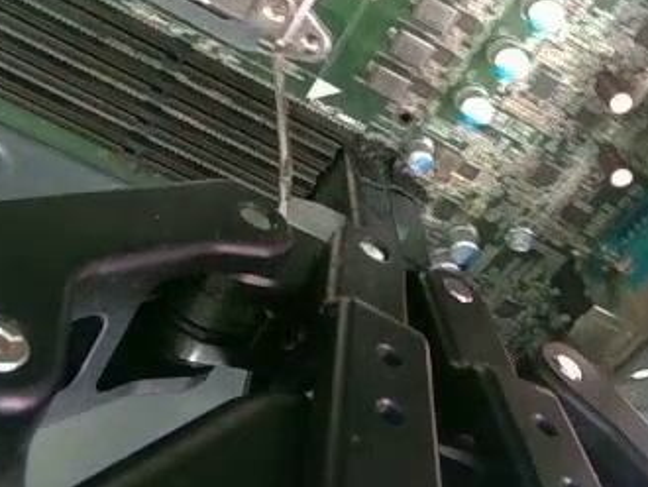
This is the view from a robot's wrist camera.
Find the depth of point (x=169, y=179).
22.3 centimetres

Quick one: depth of point (x=605, y=93)?
19.7 centimetres

So how far away from us is point (x=268, y=277) in this picture?
10.9 centimetres

Depth reading at point (x=220, y=50)?
20.0 centimetres

What distance is point (x=440, y=232) from the camera at?
23.0 centimetres

